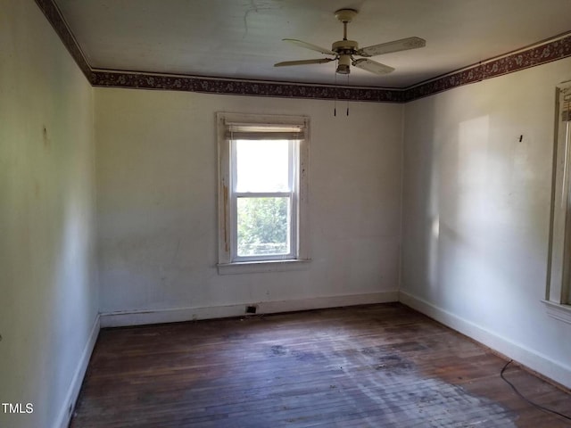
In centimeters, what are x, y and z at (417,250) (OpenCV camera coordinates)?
(150, 41, 473)

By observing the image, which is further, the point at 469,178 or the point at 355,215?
the point at 355,215

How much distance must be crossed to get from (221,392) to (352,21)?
8.76ft

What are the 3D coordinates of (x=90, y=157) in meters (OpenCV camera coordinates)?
(-1.76, -0.51, 3.76)

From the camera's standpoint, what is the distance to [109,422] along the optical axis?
8.40 ft

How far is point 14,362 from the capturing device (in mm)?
1638

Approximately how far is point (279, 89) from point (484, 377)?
3302mm

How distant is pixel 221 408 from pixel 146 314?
1.83 metres

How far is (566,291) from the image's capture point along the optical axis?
119 inches

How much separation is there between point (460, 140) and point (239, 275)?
2621mm

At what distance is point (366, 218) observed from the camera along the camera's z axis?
4883 mm

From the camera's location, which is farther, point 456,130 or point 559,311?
point 456,130

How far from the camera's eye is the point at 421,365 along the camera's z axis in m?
3.35

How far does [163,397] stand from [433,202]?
319 centimetres

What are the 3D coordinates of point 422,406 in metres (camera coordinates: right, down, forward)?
(0.91, 1.28, 2.77)

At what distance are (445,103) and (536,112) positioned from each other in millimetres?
1098

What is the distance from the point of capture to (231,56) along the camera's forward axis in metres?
3.51

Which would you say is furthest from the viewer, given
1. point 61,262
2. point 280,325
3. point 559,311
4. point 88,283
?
point 280,325

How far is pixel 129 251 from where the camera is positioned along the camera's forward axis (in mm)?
4168

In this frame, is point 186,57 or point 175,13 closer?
point 175,13

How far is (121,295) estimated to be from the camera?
417 centimetres

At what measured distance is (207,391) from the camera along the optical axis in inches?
116

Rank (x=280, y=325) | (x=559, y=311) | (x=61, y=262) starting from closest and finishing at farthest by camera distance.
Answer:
(x=61, y=262), (x=559, y=311), (x=280, y=325)
